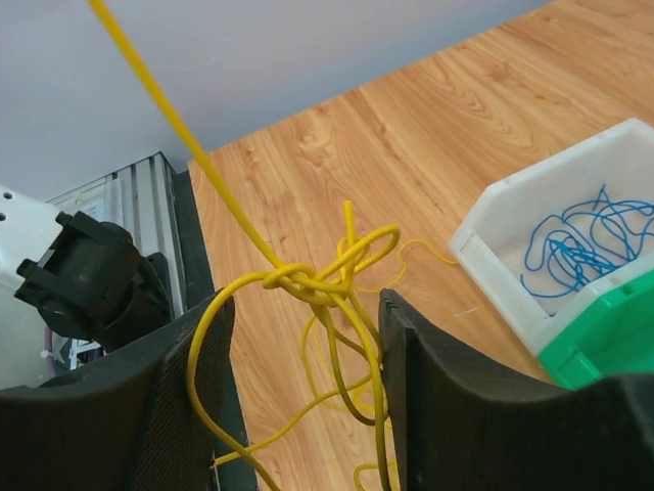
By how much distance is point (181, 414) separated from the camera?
0.091 metres

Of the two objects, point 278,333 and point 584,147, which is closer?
point 584,147

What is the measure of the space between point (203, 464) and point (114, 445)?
5.2 centimetres

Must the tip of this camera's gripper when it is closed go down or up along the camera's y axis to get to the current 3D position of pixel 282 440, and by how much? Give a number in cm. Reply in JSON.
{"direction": "down", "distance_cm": 13.8}

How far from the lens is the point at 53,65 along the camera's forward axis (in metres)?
0.528

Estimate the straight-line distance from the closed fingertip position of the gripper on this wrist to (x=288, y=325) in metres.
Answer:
0.276

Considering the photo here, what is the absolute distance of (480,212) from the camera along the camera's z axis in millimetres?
364

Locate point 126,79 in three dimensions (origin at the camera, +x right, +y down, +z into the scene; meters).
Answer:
(-0.262, -0.216, 0.567)

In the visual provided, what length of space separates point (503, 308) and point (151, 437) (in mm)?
314

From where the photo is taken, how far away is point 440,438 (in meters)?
0.069

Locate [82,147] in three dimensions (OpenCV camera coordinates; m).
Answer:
(-0.344, -0.137, 0.611)

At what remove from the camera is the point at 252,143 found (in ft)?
2.008

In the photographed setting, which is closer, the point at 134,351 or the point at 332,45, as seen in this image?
the point at 134,351

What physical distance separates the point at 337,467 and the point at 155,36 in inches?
20.74

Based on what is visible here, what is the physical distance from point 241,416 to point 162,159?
0.422 metres

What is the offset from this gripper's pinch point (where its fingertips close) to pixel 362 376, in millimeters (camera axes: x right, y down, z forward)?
(36, 91, 219)

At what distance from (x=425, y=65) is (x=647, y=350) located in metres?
0.459

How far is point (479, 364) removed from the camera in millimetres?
84

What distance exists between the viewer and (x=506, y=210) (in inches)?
14.67

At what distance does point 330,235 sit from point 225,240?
0.127 m

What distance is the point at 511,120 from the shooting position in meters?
0.514

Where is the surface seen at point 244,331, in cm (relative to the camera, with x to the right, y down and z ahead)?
(-8.0, 8.4, 42.6)

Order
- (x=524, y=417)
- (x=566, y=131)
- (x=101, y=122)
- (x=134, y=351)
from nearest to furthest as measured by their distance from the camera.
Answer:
(x=524, y=417) → (x=134, y=351) → (x=566, y=131) → (x=101, y=122)

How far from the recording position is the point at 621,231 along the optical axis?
36.5 centimetres

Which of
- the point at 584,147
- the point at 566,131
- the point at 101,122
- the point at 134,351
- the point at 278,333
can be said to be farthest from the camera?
the point at 101,122

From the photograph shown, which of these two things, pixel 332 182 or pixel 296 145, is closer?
pixel 332 182

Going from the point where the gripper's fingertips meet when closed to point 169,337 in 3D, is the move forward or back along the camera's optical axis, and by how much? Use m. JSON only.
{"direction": "back", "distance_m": 0.049}
